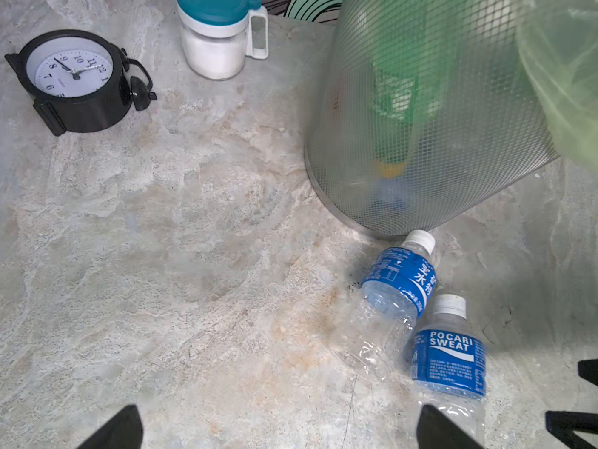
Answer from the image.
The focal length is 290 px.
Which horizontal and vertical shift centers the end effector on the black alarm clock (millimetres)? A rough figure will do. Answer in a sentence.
To line the gripper up with the black alarm clock, it should move 234 mm left and 116 mm up.

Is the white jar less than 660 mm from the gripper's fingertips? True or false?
true

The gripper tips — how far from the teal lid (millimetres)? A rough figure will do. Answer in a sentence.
From the fingertips, the distance to the teal lid comes to 395 mm.

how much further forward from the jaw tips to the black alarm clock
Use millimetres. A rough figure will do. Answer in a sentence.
Counting only the direction the gripper points, the black alarm clock is ahead of the jaw tips by 323 mm.

